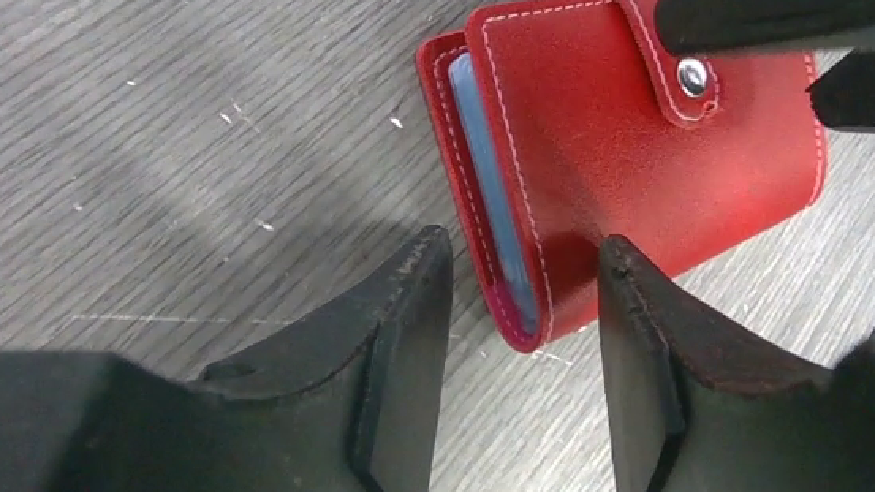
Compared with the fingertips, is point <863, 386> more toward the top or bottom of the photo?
bottom

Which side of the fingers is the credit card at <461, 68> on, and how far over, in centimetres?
1.3 to the left

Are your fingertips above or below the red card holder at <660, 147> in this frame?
below

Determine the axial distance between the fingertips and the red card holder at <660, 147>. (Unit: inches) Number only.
0.9

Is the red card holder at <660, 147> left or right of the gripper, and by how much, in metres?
0.032 to the right

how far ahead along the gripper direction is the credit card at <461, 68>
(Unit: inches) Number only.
1.1

